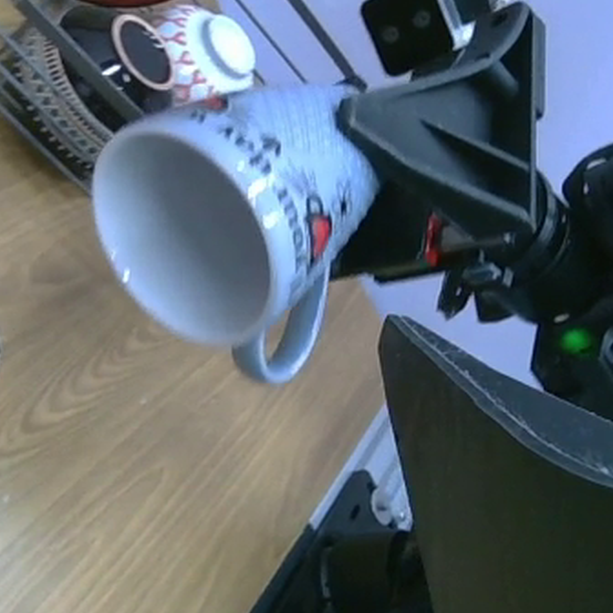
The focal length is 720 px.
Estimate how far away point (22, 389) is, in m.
0.393
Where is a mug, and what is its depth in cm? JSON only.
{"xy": [230, 199], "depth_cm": 19.6}
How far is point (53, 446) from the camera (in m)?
0.396
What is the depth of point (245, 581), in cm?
46.9
